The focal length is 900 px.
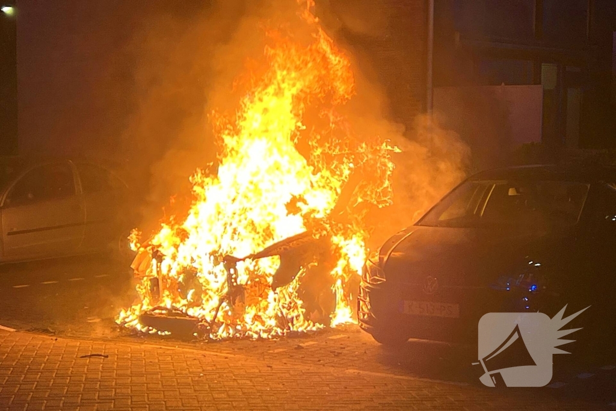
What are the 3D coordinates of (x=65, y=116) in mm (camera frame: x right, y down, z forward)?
(-5562, -2040, 20641)

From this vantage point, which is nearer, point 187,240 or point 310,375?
point 310,375

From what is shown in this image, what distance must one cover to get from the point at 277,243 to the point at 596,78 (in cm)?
1242

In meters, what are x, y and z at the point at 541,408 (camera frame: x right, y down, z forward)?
(1.68, 1.46, 6.47)

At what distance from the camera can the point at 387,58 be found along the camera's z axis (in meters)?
14.7

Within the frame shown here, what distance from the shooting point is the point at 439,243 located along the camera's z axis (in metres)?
8.16

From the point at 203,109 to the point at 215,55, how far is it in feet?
3.58

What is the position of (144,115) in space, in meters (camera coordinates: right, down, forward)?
(-3.53, -1.94, 19.48)

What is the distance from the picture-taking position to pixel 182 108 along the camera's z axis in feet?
59.5

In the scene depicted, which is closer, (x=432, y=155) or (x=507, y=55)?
(x=432, y=155)

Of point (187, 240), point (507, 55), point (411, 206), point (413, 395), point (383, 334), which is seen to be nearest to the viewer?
point (413, 395)

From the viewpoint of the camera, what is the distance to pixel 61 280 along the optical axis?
506 inches

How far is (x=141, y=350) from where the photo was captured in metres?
8.21

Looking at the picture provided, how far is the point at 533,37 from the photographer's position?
18.0m

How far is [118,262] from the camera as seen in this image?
1422cm

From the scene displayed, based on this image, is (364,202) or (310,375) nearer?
(310,375)

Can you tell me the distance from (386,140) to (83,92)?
994 cm

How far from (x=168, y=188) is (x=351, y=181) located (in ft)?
22.6

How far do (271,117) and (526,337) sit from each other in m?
4.64

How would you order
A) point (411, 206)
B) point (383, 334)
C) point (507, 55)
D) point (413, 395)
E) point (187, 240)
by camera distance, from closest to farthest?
point (413, 395), point (383, 334), point (187, 240), point (411, 206), point (507, 55)

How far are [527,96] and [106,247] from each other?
705cm

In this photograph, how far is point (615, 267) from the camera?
746cm

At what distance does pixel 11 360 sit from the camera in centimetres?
772
